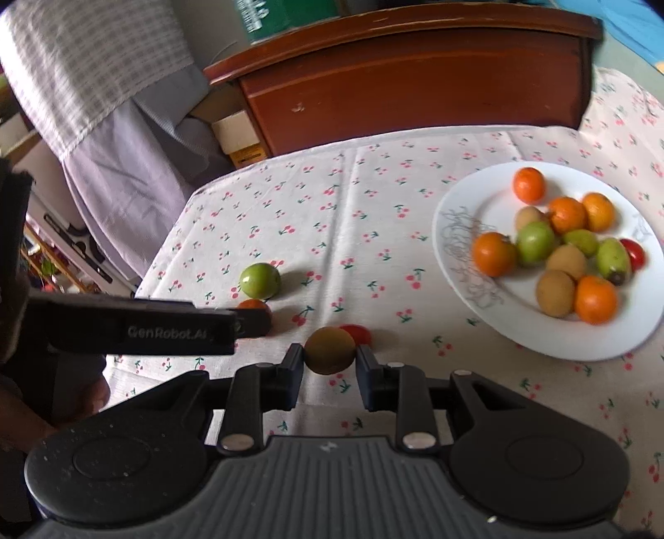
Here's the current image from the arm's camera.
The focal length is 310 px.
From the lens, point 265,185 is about 37 centimetres away.
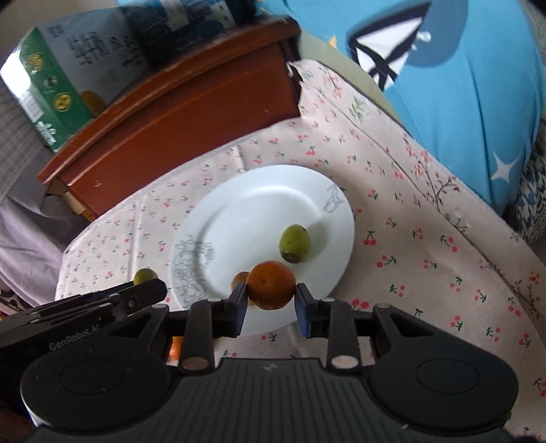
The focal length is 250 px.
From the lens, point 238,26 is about 35 centimetres away.
